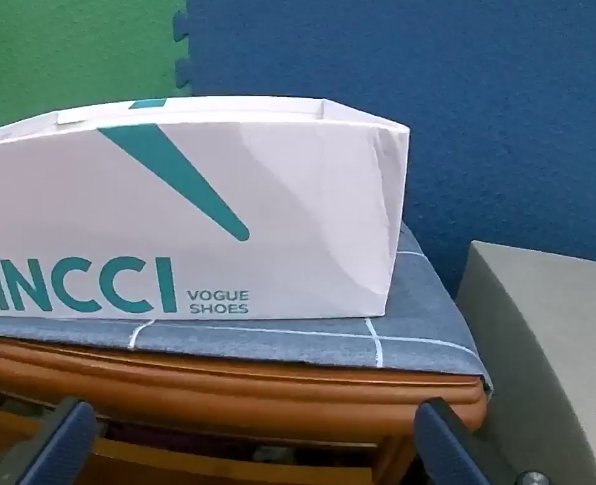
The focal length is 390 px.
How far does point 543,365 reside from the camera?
0.251m

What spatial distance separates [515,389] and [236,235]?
27.5cm

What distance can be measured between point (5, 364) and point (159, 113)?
0.925ft

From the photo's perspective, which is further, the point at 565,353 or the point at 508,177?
the point at 508,177

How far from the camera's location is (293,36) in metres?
0.485

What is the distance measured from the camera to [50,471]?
0.065 meters

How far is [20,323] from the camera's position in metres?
0.188

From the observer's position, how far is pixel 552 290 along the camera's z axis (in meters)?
0.348

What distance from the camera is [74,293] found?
0.647ft

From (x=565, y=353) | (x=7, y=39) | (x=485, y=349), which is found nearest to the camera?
(x=565, y=353)

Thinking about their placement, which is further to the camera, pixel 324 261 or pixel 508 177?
pixel 508 177

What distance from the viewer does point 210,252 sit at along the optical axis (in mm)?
196

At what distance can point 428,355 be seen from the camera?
19.1 cm

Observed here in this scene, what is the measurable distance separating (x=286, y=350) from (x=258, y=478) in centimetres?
10.5

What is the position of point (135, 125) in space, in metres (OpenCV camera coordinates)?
(-0.072, -0.055, 0.161)

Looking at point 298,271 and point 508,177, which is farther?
point 508,177

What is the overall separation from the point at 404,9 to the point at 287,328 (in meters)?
0.462

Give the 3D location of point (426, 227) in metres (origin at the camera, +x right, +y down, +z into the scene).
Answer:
(0.198, -0.026, 0.579)

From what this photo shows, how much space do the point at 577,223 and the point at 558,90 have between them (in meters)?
0.219

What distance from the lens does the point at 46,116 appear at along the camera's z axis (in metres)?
0.321

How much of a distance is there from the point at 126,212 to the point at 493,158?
0.519 m

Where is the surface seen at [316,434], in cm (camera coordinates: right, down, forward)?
(1.1, 9.9, 18.4)

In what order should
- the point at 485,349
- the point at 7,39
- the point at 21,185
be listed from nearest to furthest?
the point at 21,185 < the point at 485,349 < the point at 7,39
